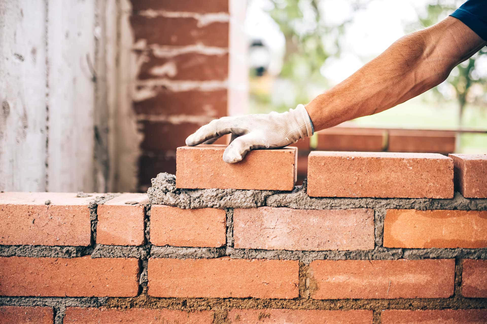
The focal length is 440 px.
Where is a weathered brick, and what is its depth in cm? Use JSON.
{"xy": [222, 278], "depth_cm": 73.0}
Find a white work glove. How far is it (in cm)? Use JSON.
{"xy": [255, 132], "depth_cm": 73.0}
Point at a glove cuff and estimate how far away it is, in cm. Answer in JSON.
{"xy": [304, 121], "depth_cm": 75.2}
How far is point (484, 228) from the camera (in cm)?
71.5
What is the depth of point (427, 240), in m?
0.722
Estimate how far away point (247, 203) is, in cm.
71.7
